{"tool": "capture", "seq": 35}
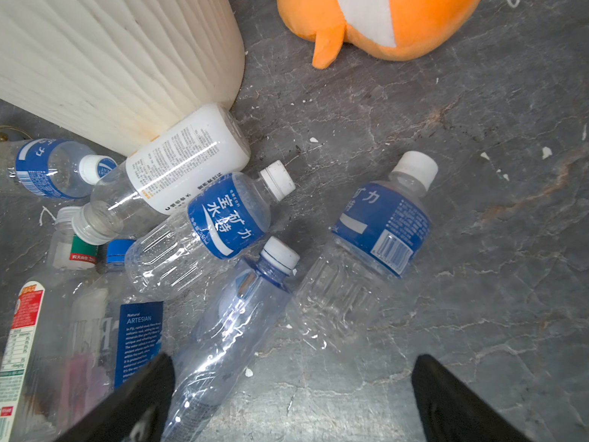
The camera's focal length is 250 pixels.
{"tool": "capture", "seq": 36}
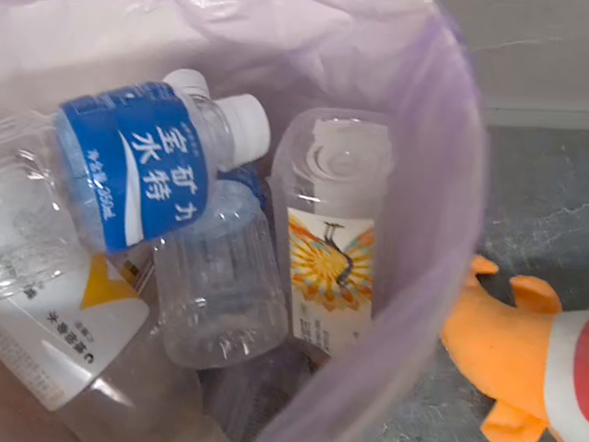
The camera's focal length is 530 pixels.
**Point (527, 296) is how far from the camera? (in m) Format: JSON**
{"value_m": 0.423}

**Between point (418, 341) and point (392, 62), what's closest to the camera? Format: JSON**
{"value": "point (418, 341)"}

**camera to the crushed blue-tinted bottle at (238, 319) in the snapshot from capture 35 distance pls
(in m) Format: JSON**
{"value_m": 0.199}

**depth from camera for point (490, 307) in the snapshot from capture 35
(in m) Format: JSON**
{"value_m": 0.209}

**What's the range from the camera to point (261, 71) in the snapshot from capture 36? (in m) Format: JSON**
{"value_m": 0.322}

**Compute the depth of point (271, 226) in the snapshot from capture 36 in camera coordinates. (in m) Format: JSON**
{"value_m": 0.258}

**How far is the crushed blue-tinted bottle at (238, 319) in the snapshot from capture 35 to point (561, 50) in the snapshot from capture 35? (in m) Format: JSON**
{"value_m": 0.368}

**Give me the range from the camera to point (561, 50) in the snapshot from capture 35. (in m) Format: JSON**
{"value_m": 0.237}

